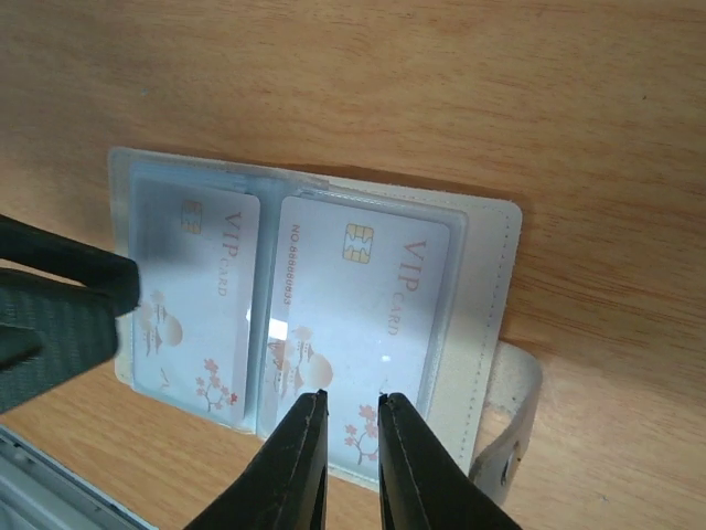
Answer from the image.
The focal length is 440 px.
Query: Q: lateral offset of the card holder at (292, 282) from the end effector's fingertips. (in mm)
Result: left by 20 millimetres
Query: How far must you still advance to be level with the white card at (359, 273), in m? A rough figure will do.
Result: 0.05 metres
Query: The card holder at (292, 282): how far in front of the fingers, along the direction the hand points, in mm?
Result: 55 millimetres
